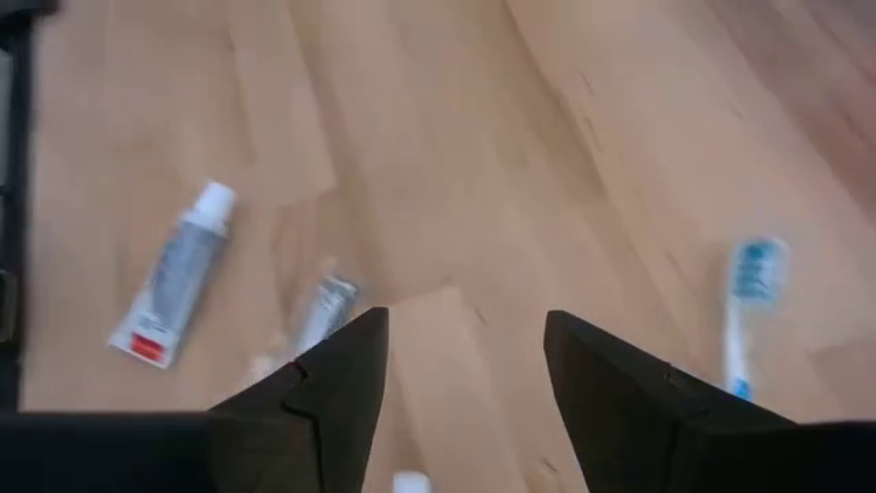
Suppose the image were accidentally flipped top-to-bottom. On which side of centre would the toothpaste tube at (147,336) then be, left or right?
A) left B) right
A
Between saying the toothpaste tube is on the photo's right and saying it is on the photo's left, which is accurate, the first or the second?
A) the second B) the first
A
